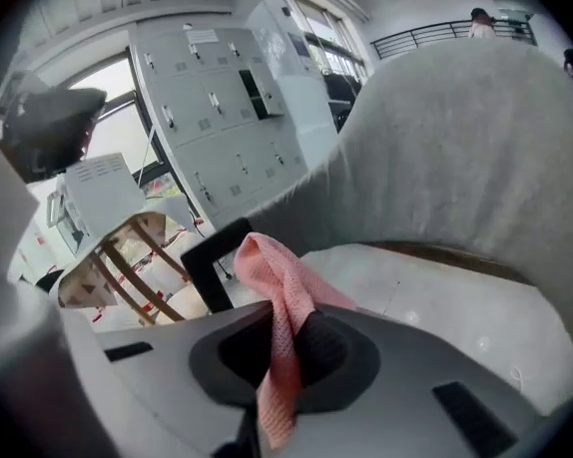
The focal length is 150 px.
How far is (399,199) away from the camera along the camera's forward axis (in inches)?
6.64

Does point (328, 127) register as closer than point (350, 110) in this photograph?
Yes

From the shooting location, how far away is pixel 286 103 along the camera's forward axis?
96.5cm

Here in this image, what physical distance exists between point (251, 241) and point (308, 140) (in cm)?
127.5

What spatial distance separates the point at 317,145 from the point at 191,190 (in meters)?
1.055

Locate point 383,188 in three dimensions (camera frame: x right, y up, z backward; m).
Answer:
(0.129, 0.054, -0.176)

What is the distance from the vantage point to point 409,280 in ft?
1.945

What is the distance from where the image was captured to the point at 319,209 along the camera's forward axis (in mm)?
218

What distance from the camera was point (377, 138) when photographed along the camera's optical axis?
155 millimetres

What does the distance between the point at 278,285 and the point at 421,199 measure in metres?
0.198

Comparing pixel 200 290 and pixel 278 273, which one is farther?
pixel 200 290

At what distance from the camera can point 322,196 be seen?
0.689ft

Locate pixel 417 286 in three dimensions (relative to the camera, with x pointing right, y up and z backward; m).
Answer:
(0.618, -0.275, -0.551)

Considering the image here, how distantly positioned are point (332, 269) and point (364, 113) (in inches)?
33.02

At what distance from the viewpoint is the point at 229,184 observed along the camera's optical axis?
87.2 centimetres

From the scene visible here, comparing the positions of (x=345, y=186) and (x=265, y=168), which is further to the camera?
(x=265, y=168)

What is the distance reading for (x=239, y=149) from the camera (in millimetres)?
863

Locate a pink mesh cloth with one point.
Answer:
(286,308)
